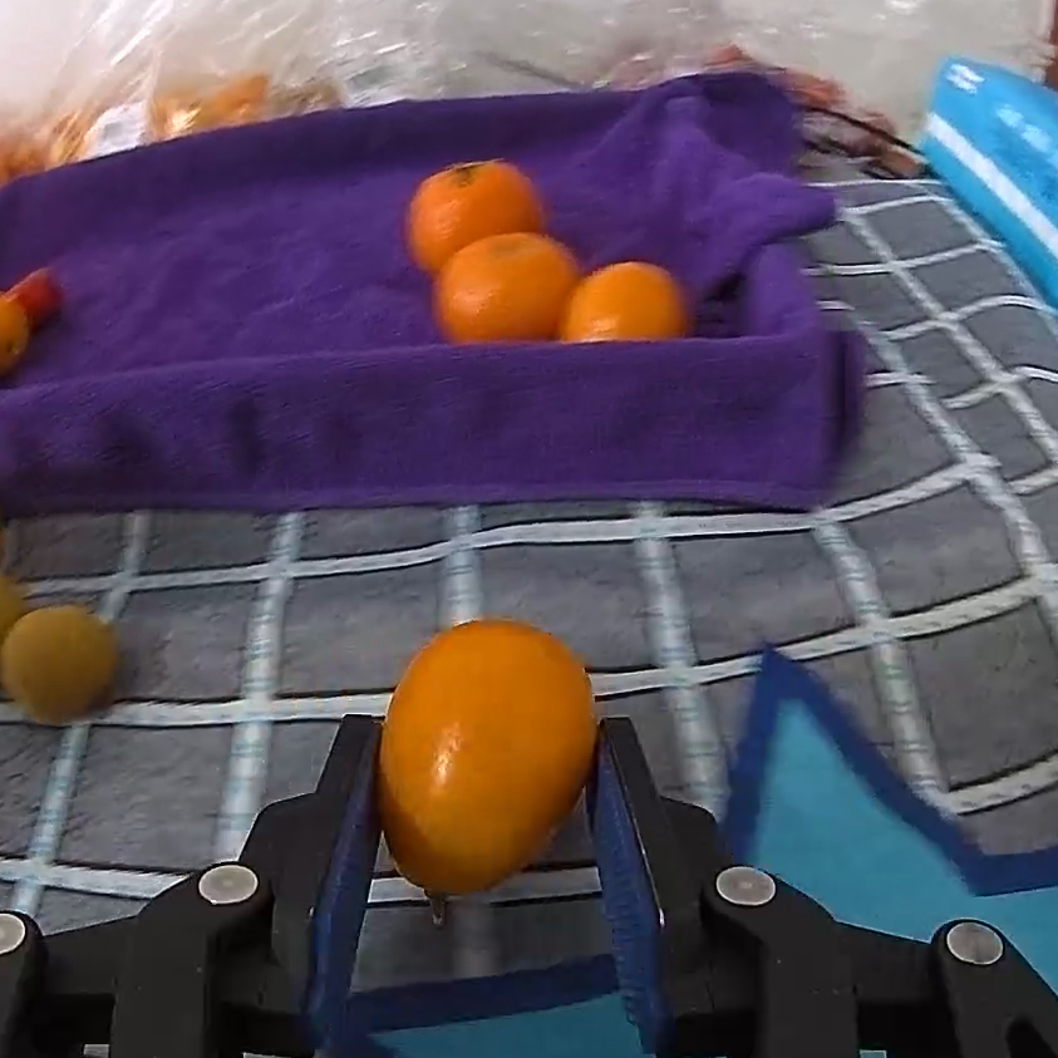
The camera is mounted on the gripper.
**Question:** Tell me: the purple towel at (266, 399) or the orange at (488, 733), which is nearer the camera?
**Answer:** the orange

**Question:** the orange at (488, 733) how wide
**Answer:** around 31 millimeters

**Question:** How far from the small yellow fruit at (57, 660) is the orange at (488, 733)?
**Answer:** around 95 millimeters

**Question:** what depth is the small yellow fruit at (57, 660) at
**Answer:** around 139 millimeters

